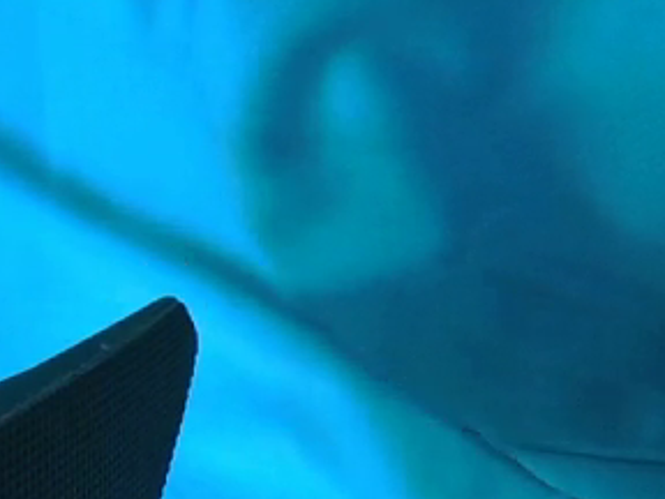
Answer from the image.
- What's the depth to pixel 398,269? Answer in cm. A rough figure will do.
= 16
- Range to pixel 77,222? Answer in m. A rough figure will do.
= 0.22
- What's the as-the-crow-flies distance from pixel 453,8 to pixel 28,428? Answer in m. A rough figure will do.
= 0.09
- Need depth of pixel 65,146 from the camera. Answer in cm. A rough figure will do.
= 22
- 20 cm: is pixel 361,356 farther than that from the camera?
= No.
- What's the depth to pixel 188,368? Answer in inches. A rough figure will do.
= 6
